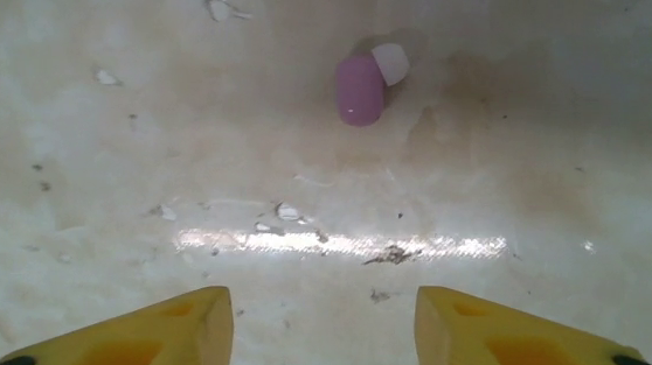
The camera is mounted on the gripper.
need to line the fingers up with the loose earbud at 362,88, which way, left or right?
Right.

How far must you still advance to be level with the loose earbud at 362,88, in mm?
Close to 58 mm.

